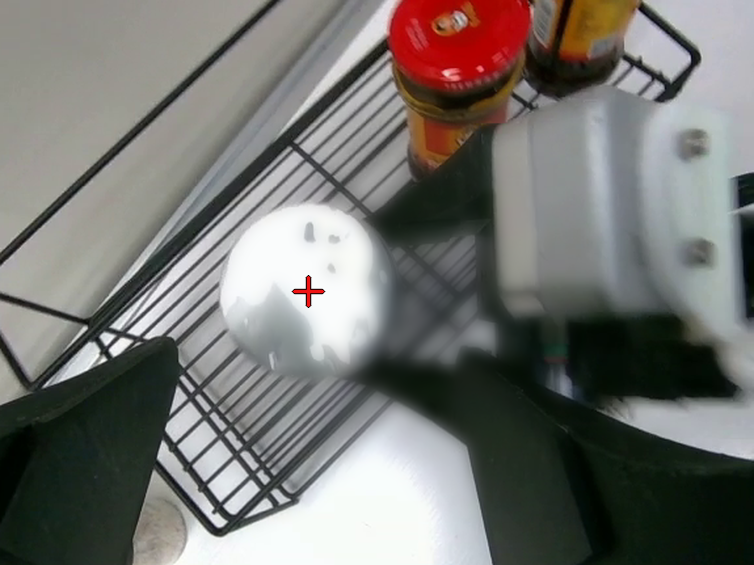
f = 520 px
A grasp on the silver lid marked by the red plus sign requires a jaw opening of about 6 cm.
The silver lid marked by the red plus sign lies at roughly 16 cm from the camera.
